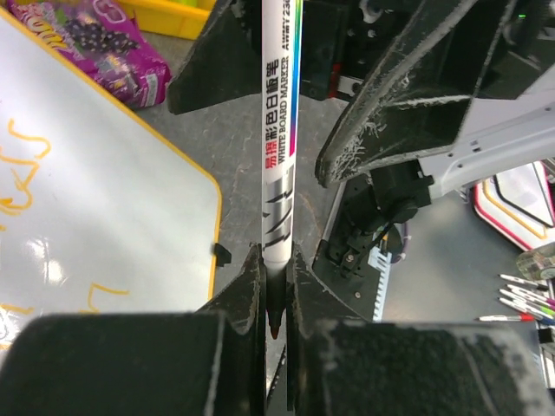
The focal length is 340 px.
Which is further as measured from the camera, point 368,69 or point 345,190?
point 345,190

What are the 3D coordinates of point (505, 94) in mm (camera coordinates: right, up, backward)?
(161, 83, -244)

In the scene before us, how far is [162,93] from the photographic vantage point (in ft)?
1.471

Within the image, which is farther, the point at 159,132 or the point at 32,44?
the point at 159,132

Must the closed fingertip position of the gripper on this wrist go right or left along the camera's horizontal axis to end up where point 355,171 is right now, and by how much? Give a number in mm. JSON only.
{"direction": "right", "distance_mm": 29}

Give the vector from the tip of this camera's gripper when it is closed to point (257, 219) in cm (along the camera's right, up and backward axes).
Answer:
(-3.2, 0.5, -31.9)

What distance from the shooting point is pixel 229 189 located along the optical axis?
46.7 centimetres

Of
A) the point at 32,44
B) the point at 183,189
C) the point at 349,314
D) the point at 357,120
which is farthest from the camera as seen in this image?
the point at 183,189

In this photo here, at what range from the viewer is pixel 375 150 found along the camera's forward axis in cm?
13.1

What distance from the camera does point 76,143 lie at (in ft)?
0.848

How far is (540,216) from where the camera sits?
85.5cm

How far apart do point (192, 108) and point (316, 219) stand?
37.0 cm

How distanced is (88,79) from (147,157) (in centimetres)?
8.0

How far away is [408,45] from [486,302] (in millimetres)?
661

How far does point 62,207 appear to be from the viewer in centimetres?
23.7

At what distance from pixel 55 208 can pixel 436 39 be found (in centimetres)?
24.6

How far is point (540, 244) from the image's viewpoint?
2.624 feet

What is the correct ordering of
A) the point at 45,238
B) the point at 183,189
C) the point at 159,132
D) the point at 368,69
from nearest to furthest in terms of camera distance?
the point at 368,69 → the point at 45,238 → the point at 183,189 → the point at 159,132

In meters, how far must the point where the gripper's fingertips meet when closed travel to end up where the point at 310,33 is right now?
0.122

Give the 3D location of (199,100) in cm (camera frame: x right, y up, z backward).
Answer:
(-4.2, 5.5, -17.2)

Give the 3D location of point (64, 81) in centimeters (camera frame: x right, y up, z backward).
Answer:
(-16.9, 9.9, -26.0)

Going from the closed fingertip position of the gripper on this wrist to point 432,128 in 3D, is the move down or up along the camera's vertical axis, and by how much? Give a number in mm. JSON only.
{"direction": "up", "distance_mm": 56}

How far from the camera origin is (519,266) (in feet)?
2.411

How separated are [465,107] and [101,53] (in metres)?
0.400

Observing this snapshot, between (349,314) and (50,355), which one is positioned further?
(349,314)

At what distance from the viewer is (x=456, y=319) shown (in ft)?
1.872

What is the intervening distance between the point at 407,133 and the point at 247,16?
10.2 cm
